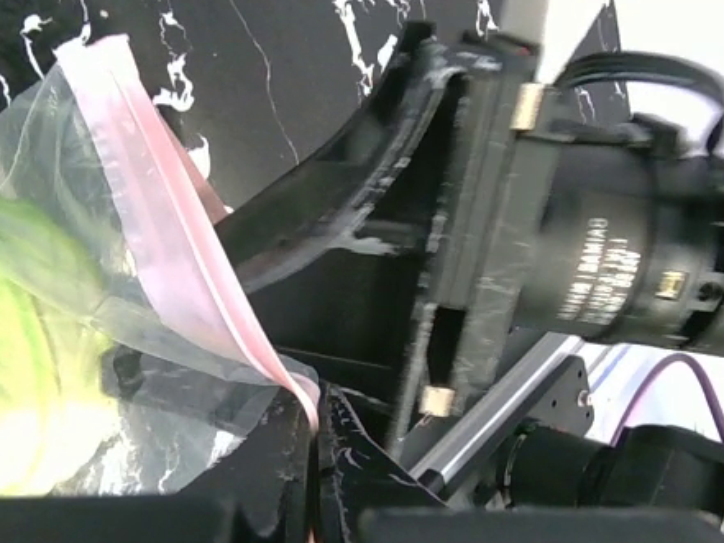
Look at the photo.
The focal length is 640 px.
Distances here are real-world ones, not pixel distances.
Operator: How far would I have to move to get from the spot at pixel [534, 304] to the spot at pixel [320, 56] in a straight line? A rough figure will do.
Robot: The distance separating the spot at pixel [534, 304] and the spot at pixel [320, 56] is roughly 21 cm.
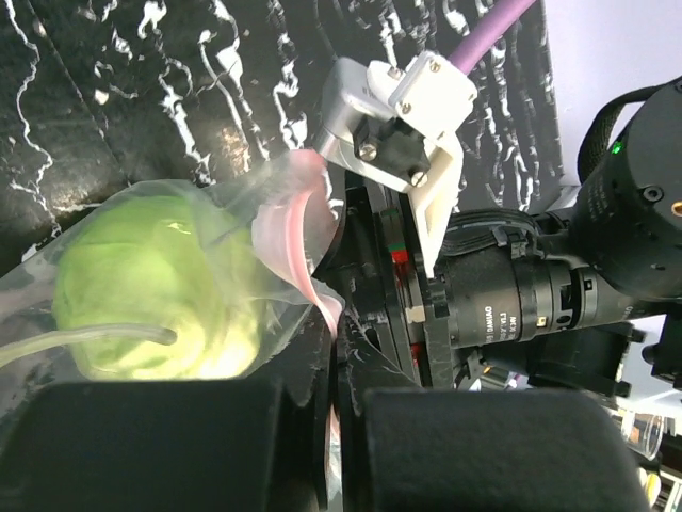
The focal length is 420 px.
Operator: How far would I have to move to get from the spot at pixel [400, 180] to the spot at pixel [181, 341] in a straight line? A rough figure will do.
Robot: The distance separating the spot at pixel [400, 180] and the spot at pixel [181, 341] is roughly 12 cm.
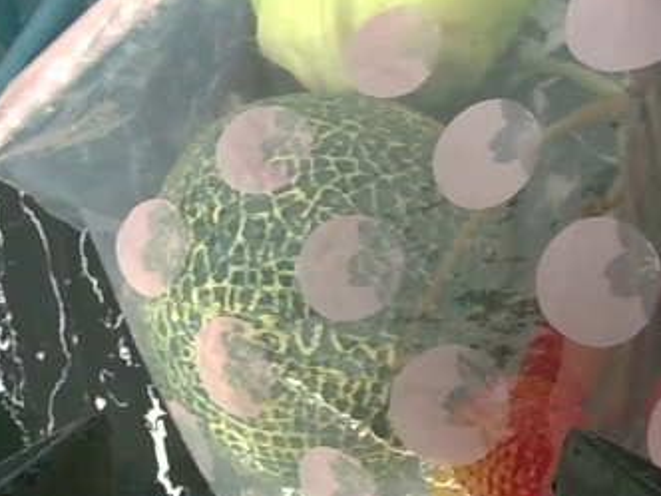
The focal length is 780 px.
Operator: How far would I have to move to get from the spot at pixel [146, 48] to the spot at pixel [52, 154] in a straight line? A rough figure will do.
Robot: The distance separating the spot at pixel [146, 48] and the spot at pixel [52, 154] is roughly 5 cm.
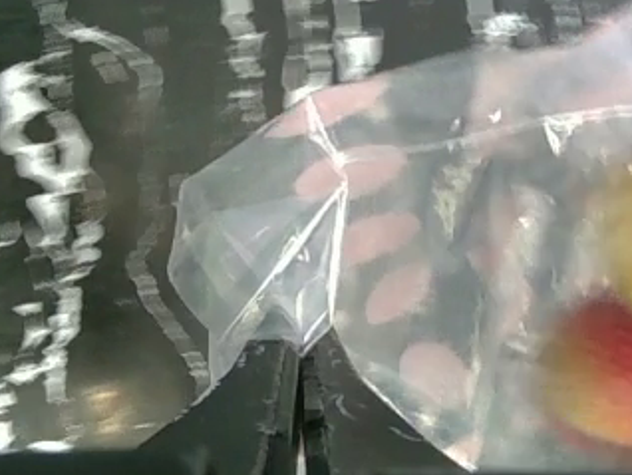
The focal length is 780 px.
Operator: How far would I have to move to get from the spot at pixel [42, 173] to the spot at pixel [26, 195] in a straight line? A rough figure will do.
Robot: The distance separating the spot at pixel [42, 173] and the spot at pixel [26, 195] is roughly 1 cm.
